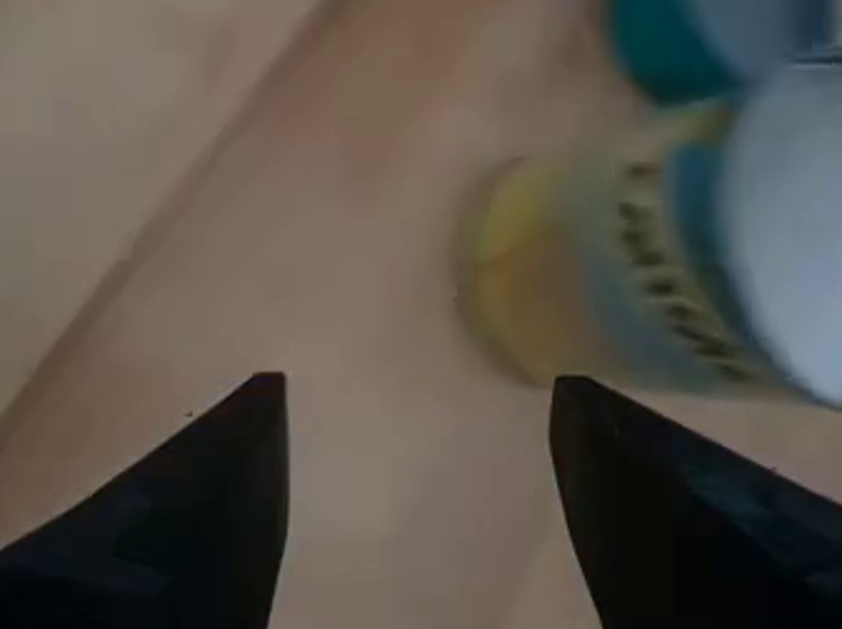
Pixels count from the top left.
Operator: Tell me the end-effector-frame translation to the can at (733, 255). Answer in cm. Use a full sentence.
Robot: The move that takes the tool tip to the can at (733, 255), in its own frame, is 5.4 cm right, 1.1 cm up and 3.5 cm forward.
